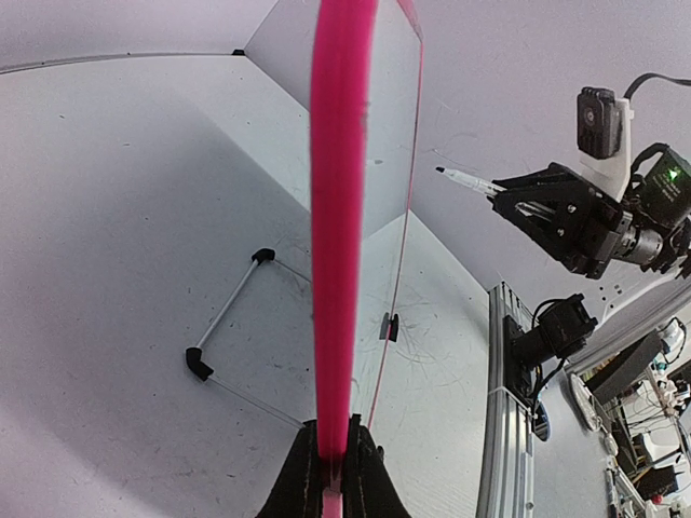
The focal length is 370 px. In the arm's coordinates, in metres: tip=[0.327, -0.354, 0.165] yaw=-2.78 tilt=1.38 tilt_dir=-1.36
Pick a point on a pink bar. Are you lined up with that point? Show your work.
Pink bar: at (347, 21)
Spot straight below the gripper: (179, 499)
Offset right in the picture ≈ -0.058 m (as if seen from straight overhead; perspective puts the point's pixel right of the landing spot)
Offset up in the picture ≈ 0.003 m
Picture right, in the arm's axes = (cos(yaw), sin(yaw)) = (cos(-2.78), sin(-2.78)) = (-0.935, -0.354)
Picture up, in the arm's axes = (-sin(yaw), cos(yaw)) = (0.354, -0.935)
Move = offset right * picture right + offset up * picture up = -0.058 * (-0.935, -0.354) + 0.003 * (0.354, -0.935) = (0.055, 0.018) m
Goal = tip + move = (0.327, -0.354) + (0.055, 0.018) = (0.382, -0.336) m
Length of the move = sqrt(0.055^2 + 0.018^2) = 0.058 m
Lined up (within 0.02 m)? 0.058 >= 0.02, so no
